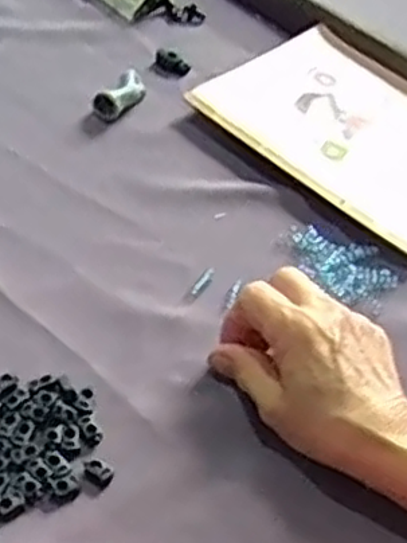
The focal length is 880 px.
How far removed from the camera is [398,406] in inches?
16.65

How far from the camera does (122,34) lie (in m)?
0.706

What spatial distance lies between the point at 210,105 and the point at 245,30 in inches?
6.33

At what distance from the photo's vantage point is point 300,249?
1.804 feet

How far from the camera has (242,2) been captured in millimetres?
753

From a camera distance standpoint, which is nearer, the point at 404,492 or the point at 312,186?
the point at 404,492

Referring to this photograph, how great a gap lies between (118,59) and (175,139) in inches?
3.96

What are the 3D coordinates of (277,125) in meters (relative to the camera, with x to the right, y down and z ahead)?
(0.050, -0.098, 0.612)

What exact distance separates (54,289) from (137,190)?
9.9 centimetres

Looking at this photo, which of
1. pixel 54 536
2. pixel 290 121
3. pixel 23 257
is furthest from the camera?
pixel 290 121

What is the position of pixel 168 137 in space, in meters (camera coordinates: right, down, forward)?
(-0.024, -0.091, 0.620)

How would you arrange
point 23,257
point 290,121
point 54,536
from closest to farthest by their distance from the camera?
1. point 54,536
2. point 23,257
3. point 290,121

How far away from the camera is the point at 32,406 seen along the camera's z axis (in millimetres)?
449

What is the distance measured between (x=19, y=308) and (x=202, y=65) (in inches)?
10.55

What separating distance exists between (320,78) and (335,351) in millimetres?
293

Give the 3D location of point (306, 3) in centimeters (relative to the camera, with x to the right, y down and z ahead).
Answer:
(8.0, -20.6, 70.9)

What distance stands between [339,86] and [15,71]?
236mm

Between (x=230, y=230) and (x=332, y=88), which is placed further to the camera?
(x=332, y=88)

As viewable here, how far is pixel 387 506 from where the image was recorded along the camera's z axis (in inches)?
16.47

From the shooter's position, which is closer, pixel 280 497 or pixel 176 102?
pixel 280 497

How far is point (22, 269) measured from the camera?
527 millimetres

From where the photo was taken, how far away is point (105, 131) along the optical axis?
2.048ft

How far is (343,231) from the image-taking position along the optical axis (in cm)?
55.5
